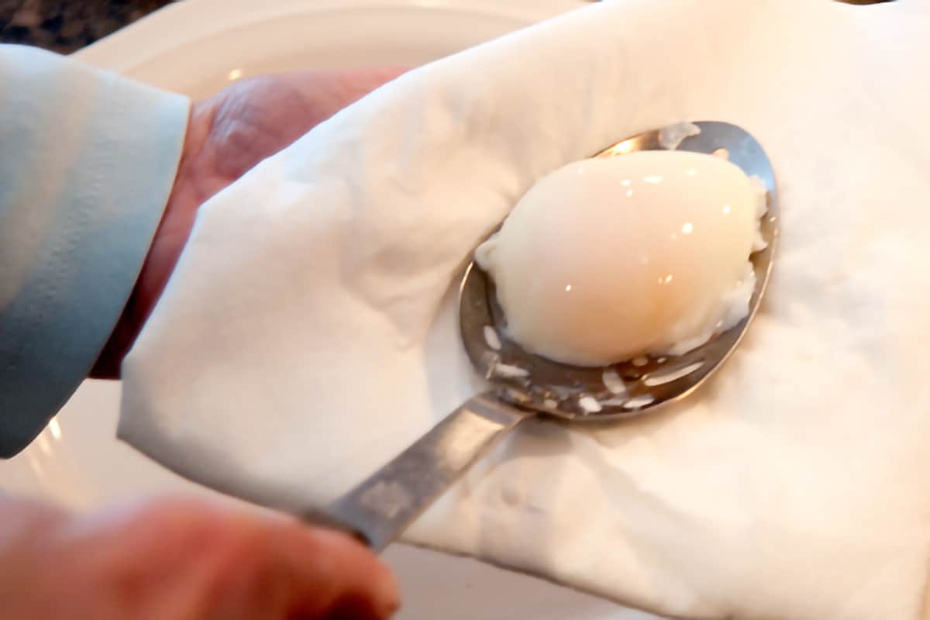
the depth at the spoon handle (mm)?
228 millimeters.

